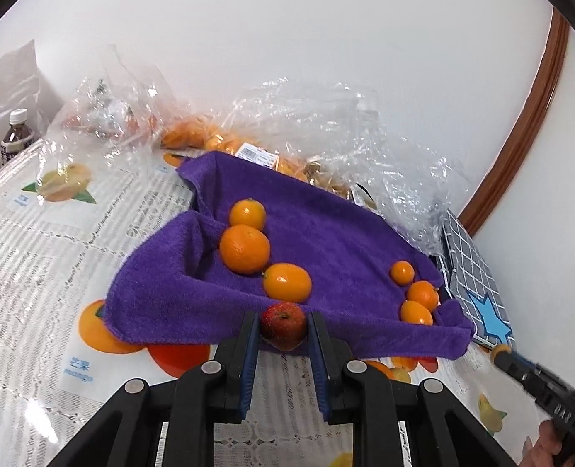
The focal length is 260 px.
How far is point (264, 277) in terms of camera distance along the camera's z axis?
185 mm

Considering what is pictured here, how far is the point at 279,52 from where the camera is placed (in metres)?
0.366

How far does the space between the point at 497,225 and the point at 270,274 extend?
2.418 ft

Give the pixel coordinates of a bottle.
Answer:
[16,136]

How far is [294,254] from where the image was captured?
9.96 inches

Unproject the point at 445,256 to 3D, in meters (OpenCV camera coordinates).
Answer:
(0.296, 0.038, 0.412)

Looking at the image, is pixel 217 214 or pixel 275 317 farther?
pixel 217 214

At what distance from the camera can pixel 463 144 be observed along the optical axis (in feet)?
1.711

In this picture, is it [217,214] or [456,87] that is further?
[456,87]

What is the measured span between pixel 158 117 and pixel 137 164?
0.228ft

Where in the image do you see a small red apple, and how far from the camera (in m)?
[283, 325], 0.109 m

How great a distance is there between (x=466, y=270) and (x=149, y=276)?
0.532 m

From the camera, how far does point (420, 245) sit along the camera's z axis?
36.3 cm

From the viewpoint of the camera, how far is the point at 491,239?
57.3 cm

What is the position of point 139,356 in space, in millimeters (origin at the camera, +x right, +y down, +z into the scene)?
(-82, 67, 112)

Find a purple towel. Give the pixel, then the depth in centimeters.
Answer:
(328,240), 30.8 centimeters

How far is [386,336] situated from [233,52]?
0.464m

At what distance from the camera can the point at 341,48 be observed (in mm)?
373

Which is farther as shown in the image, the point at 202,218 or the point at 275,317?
the point at 202,218

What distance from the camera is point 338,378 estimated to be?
70mm
